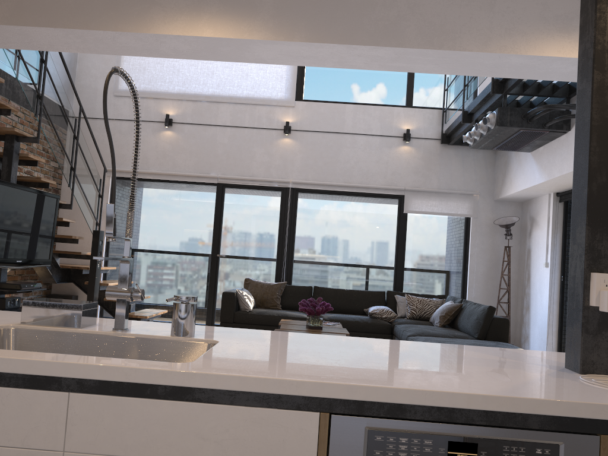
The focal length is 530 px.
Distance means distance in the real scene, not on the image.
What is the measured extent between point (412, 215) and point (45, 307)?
629 cm

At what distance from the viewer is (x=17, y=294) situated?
6.67 m

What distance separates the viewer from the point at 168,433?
120 centimetres

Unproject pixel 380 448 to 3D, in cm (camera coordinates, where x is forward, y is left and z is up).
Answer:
(118, -17, -48)

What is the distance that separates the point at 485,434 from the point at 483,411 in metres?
0.05

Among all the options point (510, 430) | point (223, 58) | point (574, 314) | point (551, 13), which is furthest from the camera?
point (223, 58)

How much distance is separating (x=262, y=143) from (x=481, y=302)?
3803 mm

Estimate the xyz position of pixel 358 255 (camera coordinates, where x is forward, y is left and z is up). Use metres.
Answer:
(7.51, -0.77, -0.28)

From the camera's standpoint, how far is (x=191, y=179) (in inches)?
297

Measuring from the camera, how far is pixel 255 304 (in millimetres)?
6522

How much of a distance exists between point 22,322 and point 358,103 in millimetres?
6501

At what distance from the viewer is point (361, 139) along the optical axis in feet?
24.7

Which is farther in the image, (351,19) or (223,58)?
(223,58)

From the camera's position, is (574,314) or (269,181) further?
(269,181)

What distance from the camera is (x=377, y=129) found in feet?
24.7

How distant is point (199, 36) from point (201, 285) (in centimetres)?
496

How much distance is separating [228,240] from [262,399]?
646cm

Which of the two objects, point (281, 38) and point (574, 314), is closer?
point (574, 314)

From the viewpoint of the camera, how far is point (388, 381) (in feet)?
4.05

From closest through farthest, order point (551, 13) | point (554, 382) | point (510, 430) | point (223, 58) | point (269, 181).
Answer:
point (510, 430)
point (554, 382)
point (551, 13)
point (223, 58)
point (269, 181)

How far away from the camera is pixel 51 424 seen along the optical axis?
1.20m

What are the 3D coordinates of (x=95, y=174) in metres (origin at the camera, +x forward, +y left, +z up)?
(6.48, 2.56, 0.75)

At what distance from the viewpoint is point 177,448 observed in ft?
3.91
